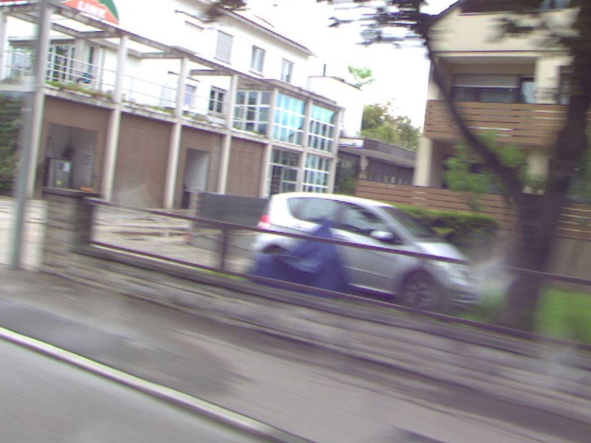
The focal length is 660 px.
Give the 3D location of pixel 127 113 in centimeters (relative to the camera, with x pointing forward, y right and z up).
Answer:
(2560, -645, 404)

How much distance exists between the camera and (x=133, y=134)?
26.4 metres

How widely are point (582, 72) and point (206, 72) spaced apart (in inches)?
1024

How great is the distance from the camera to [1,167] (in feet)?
75.6

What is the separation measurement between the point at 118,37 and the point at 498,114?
14507mm

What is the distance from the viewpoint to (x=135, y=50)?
29.2 metres

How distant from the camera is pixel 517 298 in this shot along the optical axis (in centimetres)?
768

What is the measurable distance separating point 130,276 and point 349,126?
35497 millimetres

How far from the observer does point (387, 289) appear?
10.1 metres

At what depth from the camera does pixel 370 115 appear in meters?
46.3

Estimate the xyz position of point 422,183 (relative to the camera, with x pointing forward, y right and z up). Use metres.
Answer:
(21.00, 4.13, 1.20)

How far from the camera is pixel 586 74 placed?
715cm

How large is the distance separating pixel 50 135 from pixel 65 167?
5.26 feet

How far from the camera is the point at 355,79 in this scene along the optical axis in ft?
141

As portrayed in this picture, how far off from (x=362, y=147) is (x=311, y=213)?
1056 inches

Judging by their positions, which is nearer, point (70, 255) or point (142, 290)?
point (142, 290)

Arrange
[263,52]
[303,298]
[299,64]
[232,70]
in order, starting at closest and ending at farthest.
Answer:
[303,298], [232,70], [263,52], [299,64]

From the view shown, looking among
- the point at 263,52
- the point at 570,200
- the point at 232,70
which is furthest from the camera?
the point at 263,52

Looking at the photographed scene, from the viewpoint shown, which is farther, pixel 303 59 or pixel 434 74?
pixel 303 59

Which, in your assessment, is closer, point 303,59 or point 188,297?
point 188,297

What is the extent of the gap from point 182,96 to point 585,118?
22.6 m

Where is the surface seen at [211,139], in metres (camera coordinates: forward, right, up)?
(30.28, -3.84, 3.63)

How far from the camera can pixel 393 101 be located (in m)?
47.5
